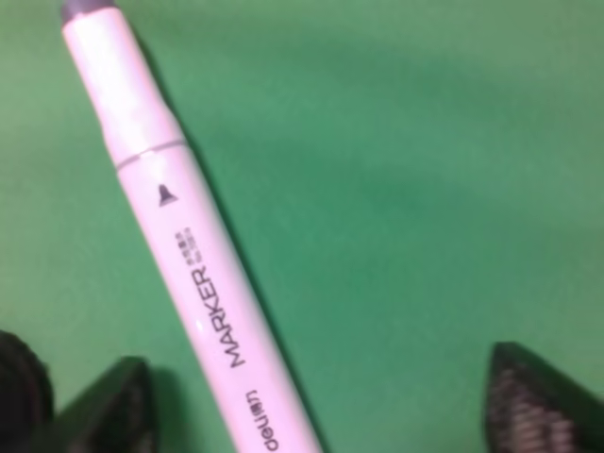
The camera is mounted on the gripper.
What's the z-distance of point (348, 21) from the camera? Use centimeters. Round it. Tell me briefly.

From the viewpoint of this photo, point (348, 21) is 14 centimeters away.

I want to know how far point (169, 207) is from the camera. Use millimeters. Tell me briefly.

From the viewpoint of this photo, point (169, 207) is 121 millimeters away.

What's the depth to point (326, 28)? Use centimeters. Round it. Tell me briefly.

From the lens, point (326, 28) is about 14 centimeters away.

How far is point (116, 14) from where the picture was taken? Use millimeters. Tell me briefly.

The distance from the camera to point (116, 14) is 126 millimeters.

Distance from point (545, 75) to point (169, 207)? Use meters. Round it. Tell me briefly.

The estimated distance from point (545, 75) to point (169, 207) is 0.10 meters.

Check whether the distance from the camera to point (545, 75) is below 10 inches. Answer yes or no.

yes

